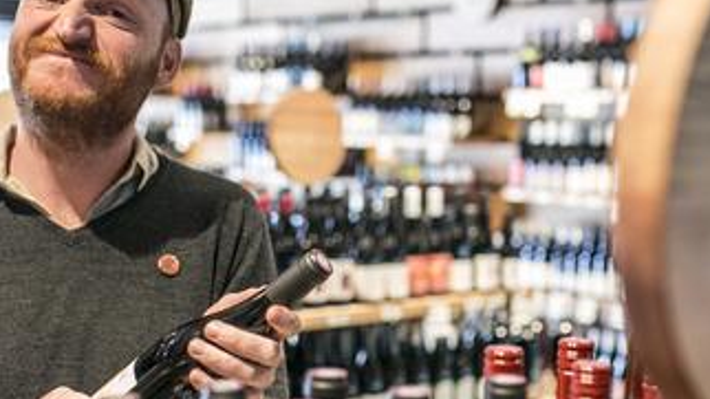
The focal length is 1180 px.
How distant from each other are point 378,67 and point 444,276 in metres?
3.33

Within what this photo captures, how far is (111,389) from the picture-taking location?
4.92ft

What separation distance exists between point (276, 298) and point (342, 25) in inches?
241

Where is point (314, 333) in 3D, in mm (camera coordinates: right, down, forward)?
(-135, 446, 3875)

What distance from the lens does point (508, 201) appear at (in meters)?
6.29

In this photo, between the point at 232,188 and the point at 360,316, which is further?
the point at 360,316

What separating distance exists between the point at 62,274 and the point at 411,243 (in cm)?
246

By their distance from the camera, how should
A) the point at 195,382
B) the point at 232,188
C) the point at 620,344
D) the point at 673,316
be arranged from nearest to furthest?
1. the point at 673,316
2. the point at 195,382
3. the point at 232,188
4. the point at 620,344

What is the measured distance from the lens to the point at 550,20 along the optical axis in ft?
20.4

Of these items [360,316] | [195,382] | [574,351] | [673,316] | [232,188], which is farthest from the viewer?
[360,316]

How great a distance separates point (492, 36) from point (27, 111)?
4.96 m

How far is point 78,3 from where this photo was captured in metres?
1.75

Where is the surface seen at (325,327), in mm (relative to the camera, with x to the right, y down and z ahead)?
(-95, 408, 3732)

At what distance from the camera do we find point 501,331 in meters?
4.20

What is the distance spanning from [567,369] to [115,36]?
3.21ft

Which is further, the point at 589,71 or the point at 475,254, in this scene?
the point at 589,71

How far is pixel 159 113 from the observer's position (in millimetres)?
8597

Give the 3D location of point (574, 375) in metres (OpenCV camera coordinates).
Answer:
(0.19, 0.15, 1.00)

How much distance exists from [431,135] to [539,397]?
2.52m

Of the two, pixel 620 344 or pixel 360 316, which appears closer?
pixel 360 316

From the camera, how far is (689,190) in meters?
0.64

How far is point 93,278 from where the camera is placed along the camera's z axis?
1.78 meters

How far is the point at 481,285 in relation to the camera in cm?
414
